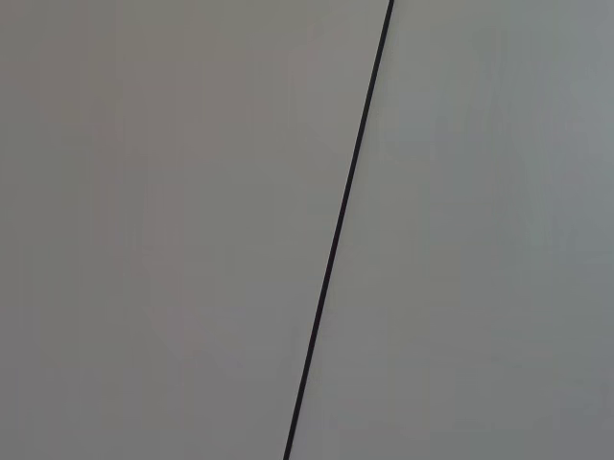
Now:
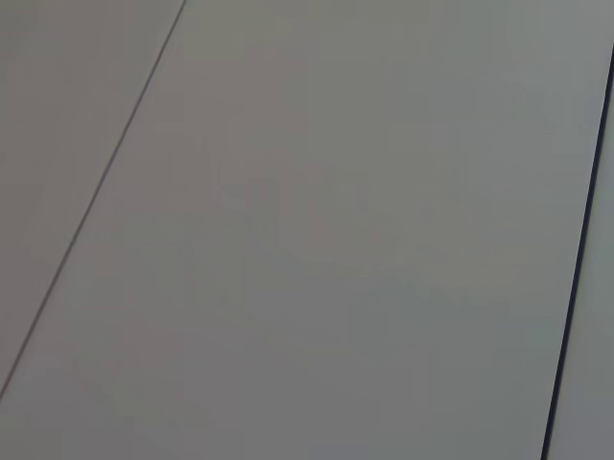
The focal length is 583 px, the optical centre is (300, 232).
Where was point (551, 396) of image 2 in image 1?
[324, 273]
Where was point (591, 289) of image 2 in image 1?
[365, 178]
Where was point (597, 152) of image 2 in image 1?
[379, 52]
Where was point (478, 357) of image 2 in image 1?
[262, 241]
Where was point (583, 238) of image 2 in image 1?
[362, 131]
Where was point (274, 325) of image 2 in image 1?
[56, 212]
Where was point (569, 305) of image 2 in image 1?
[345, 192]
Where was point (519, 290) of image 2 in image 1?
[303, 179]
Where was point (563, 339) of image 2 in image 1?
[338, 223]
